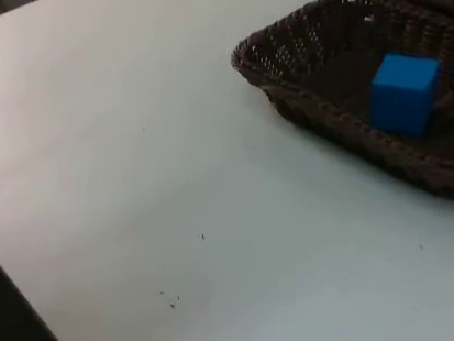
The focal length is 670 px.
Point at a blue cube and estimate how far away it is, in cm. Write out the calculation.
Location: (403, 85)
Opposite edges: (398, 132), (407, 57)
Span in pixels = √((407 - 398)² + (132 - 57)²) = 76 px
True span ≈ 6.8 cm
Depth = focal length · true span / span in pixels = 670 · 6.8 / 76 = 59.9 cm
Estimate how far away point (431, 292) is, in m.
0.511
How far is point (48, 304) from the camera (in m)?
0.535
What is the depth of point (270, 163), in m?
0.635
